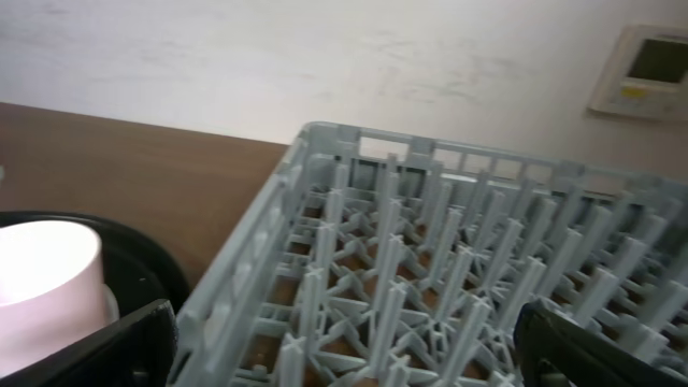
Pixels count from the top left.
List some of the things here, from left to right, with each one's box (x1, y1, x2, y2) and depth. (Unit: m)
- pink cup: [0, 220, 108, 377], 0.192 m
- black round tray: [0, 211, 190, 316], 0.321 m
- gray plastic dish rack: [169, 123, 688, 387], 0.362 m
- white wall control panel: [590, 26, 688, 120], 0.525 m

